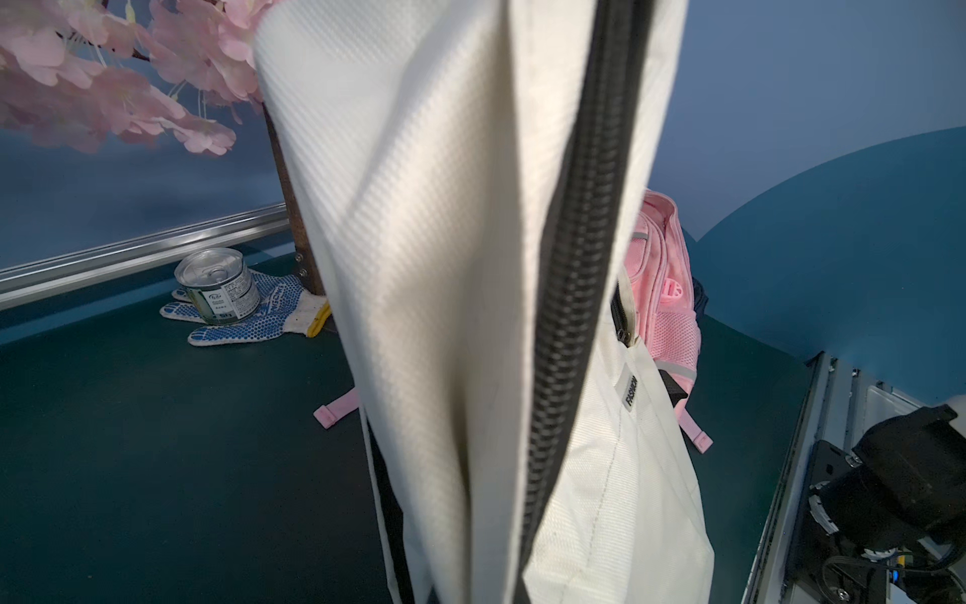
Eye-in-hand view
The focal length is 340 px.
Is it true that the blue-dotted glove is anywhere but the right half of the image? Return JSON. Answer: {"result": "yes"}
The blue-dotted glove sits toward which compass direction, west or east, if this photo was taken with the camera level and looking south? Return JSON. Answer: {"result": "east"}
